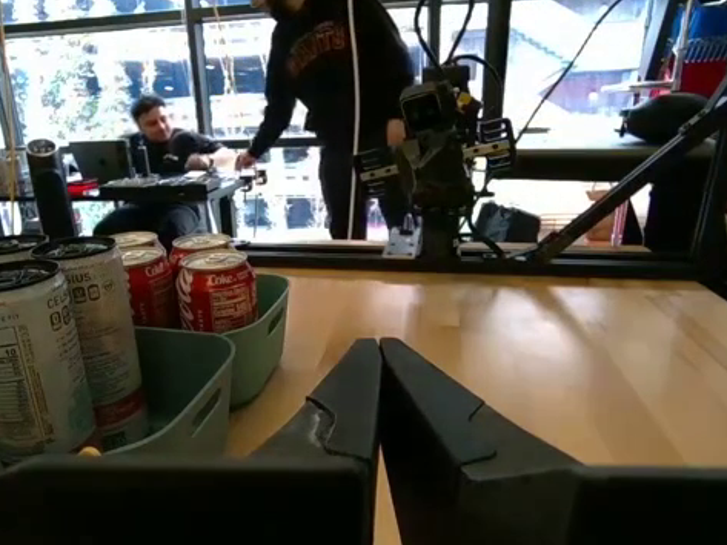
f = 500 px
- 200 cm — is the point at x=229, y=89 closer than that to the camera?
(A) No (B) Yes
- A
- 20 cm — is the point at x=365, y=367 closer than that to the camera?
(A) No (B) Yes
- B
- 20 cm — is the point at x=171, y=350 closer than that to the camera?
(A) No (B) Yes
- A
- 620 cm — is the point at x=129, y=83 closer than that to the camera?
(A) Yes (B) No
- A
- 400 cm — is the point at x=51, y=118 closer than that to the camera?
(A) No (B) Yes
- B
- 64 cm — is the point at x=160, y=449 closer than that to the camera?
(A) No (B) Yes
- B
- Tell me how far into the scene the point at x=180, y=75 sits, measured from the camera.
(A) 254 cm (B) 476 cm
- A
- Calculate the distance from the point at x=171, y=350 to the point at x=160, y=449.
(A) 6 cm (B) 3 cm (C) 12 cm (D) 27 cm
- C
